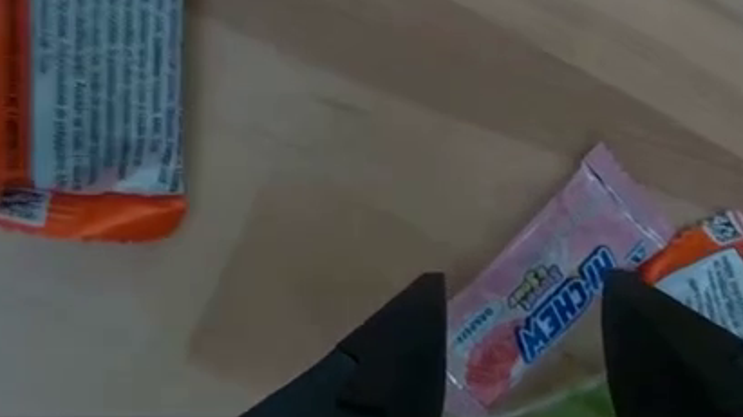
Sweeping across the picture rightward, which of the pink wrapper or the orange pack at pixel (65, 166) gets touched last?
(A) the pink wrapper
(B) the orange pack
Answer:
A
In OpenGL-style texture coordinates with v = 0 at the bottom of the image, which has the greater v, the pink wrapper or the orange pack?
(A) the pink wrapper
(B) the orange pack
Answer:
B
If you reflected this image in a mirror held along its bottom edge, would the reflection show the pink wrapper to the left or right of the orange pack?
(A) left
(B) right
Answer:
B
